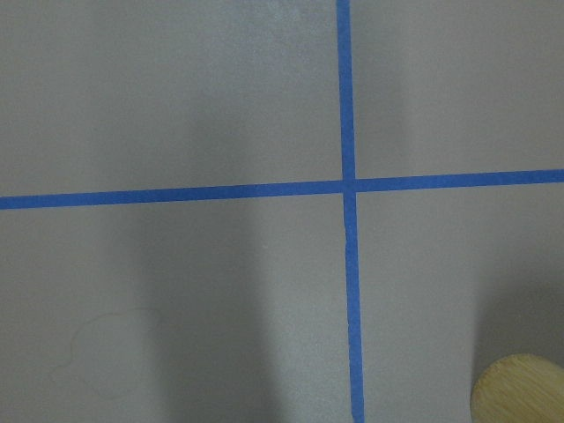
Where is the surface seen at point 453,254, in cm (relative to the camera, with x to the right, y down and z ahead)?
(13.0, 3.4, 31.0)

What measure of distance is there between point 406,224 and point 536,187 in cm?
10.0

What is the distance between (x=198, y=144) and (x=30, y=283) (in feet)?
0.577

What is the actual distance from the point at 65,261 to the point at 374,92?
27.4 centimetres

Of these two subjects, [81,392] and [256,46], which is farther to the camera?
[81,392]

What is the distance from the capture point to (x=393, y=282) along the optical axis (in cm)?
31.3

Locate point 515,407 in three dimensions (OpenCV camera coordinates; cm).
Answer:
(15.2, 12.9, 26.4)

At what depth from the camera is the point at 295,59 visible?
0.307 m

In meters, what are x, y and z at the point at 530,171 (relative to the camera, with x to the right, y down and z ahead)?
(0.185, -0.029, 0.304)

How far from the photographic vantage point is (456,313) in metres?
0.312

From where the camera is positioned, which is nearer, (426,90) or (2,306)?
(426,90)

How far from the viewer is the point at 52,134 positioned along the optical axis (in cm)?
31.8

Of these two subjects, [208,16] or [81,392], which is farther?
[81,392]

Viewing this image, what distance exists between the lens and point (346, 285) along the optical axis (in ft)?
1.032

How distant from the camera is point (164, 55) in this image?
0.311 m

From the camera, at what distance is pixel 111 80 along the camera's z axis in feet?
1.030

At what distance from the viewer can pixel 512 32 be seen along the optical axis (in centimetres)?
29.9

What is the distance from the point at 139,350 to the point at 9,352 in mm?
108

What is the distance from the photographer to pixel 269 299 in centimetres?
31.8

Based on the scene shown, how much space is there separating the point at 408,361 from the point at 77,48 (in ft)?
1.158

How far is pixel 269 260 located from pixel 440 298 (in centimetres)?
13.4
